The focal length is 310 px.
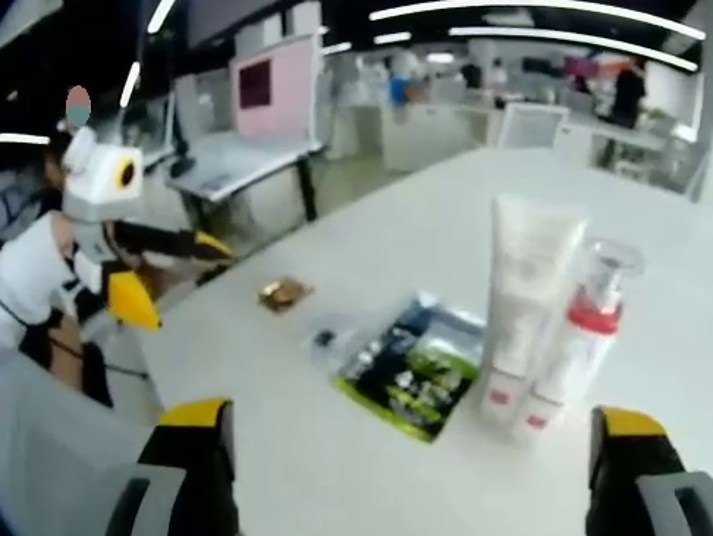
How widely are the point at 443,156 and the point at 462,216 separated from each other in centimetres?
226.8

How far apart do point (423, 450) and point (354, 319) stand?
0.589ft

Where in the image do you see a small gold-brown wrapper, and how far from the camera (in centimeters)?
[282, 291], 43.0 centimeters

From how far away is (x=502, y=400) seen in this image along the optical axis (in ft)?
0.634

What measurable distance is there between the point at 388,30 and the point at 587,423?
4.969m

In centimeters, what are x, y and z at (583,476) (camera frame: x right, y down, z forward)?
(17.2, 17.4, 15.8)

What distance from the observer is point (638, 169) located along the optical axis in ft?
4.776

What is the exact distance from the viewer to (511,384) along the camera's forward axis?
181 mm

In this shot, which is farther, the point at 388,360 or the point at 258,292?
the point at 258,292

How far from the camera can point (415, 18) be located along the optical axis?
3.353m

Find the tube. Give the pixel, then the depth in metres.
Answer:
(528, 291), 0.179 metres

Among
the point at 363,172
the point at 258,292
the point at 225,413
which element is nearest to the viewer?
the point at 225,413

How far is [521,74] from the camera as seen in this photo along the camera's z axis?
3.254 metres

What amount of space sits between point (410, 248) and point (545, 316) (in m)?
0.322

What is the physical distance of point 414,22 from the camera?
3409 mm

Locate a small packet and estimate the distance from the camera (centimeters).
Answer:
(327, 339), 34.4 centimeters

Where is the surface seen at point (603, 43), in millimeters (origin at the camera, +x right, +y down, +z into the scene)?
(3248, -3221, 2422)

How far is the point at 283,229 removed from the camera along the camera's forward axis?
6.532ft

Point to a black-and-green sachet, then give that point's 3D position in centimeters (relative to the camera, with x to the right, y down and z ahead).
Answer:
(411, 366), at (5.2, 9.7, 29.2)

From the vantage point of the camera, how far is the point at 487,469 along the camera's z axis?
0.193 meters

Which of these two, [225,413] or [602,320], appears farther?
[602,320]

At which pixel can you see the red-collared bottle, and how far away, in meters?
[586,323], 0.150 meters
